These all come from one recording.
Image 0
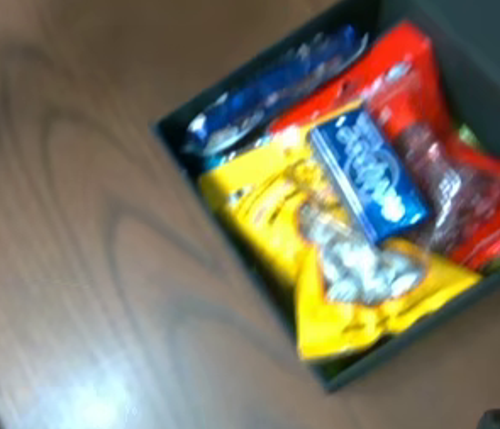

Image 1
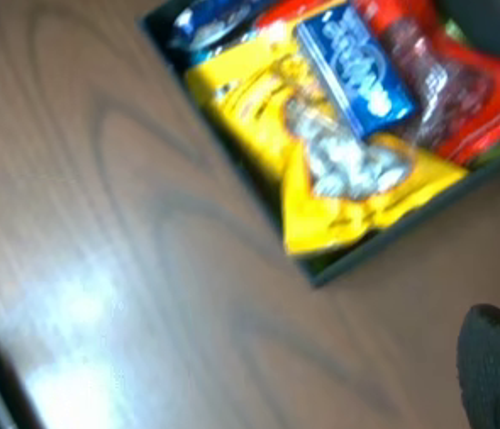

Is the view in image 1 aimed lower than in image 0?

Yes.

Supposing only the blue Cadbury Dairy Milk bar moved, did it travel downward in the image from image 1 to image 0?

Yes.

